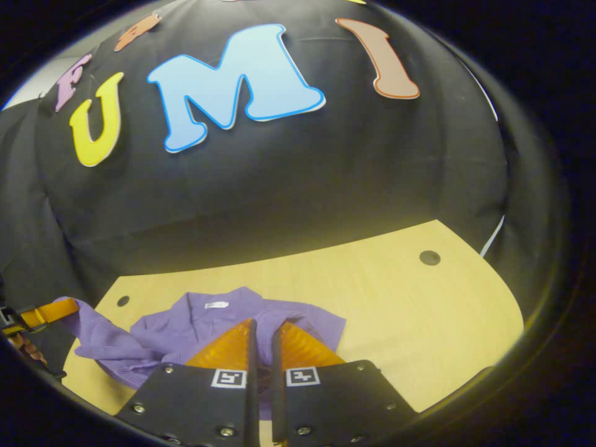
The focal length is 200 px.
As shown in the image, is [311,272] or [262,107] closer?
[262,107]

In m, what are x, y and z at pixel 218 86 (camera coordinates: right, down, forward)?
(-0.137, -0.307, 0.277)

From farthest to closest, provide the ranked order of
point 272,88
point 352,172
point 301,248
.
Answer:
point 301,248
point 352,172
point 272,88

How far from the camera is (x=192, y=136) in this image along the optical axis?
0.326m

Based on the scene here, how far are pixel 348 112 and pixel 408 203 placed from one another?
28.7 centimetres

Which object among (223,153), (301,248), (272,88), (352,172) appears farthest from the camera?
(301,248)

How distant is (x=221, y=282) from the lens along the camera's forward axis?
17.14 inches

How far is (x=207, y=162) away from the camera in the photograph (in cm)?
35.8

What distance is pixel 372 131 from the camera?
35.4 cm

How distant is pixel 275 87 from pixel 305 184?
0.751 feet

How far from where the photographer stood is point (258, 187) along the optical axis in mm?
393

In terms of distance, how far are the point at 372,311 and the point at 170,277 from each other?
53.9 centimetres

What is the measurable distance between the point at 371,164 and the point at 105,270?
102.8cm

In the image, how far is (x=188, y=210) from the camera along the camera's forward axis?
0.408 m

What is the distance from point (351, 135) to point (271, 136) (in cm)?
15.9

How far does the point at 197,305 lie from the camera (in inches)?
14.10

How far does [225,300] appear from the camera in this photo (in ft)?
1.206

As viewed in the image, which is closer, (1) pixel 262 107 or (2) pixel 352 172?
(1) pixel 262 107

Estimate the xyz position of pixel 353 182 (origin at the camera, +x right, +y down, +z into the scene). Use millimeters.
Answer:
(122, -98, 410)

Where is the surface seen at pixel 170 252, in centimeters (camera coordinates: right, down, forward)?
(-35.1, 9.1, 46.5)

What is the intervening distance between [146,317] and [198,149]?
44.5 cm

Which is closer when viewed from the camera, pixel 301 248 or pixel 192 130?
pixel 192 130

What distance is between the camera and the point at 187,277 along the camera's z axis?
1.549 feet
